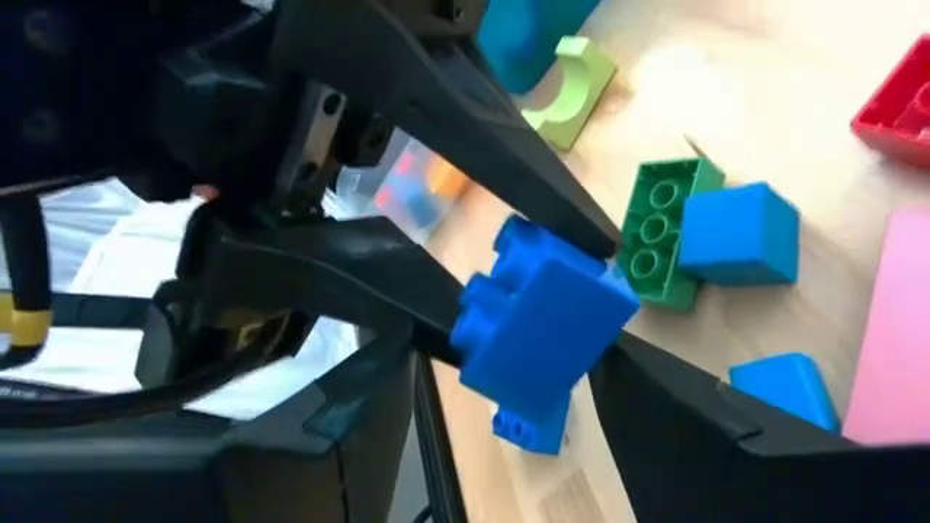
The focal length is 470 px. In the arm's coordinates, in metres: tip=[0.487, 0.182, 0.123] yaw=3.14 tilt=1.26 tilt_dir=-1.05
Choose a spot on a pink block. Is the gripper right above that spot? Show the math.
Pink block: pixel (890, 400)
Going straight down, the gripper lands at: (507, 341)
Error right in the picture ≈ 0.035 m
Error up in the picture ≈ -0.005 m
Picture right, in the arm's axes = (cos(yaw), sin(yaw)) = (cos(3.14), sin(3.14)) = (-1.000, 0.002)
Picture up, in the arm's axes = (-sin(yaw), cos(yaw)) = (-0.002, -1.000)
Move = error right × picture right + error up × picture up = 0.035 × (-1.000, 0.002) + (-0.005) × (-0.002, -1.000) = (-0.035, 0.005) m
Target = tip + move = (0.487, 0.182) + (-0.035, 0.005) = (0.452, 0.187) m
Length of the move = √((-0.035)² + 0.005²) = 0.035 m
Lined up (within 0.02 m)? 0.035 ≥ 0.02, so no
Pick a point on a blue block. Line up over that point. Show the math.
Blue block: pixel (741, 223)
Going straight down, the gripper lands at: (507, 341)
Error right in the picture ≈ 0.025 m
Error up in the picture ≈ 0.058 m
Picture right, in the arm's axes = (cos(yaw), sin(yaw)) = (cos(3.14), sin(3.14)) = (-1.000, 0.002)
Picture up, in the arm's axes = (-sin(yaw), cos(yaw)) = (-0.002, -1.000)
Move = error right × picture right + error up × picture up = 0.025 × (-1.000, 0.002) + 0.058 × (-0.002, -1.000) = (-0.025, -0.058) m
Target = tip + move = (0.487, 0.182) + (-0.025, -0.058) = (0.462, 0.124) m
Length of the move = √((-0.025)² + (-0.058)²) = 0.063 m
Already lined up (within 0.02 m)? 0.063 ≥ 0.02, so no
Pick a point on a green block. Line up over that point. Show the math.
Green block: pixel (670, 180)
Going straight down, the gripper lands at: (507, 341)
Error right in the picture ≈ 0.004 m
Error up in the picture ≈ 0.099 m
Picture right, in the arm's axes = (cos(yaw), sin(yaw)) = (cos(3.14), sin(3.14)) = (-1.000, 0.002)
Picture up, in the arm's axes = (-sin(yaw), cos(yaw)) = (-0.002, -1.000)
Move = error right × picture right + error up × picture up = 0.004 × (-1.000, 0.002) + 0.099 × (-0.002, -1.000) = (-0.004, -0.099) m
Target = tip + move = (0.487, 0.182) + (-0.004, -0.099) = (0.483, 0.083) m
Length of the move = √((-0.004)² + (-0.099)²) = 0.099 m
Already lined up (within 0.02 m)? 0.099 ≥ 0.02, so no
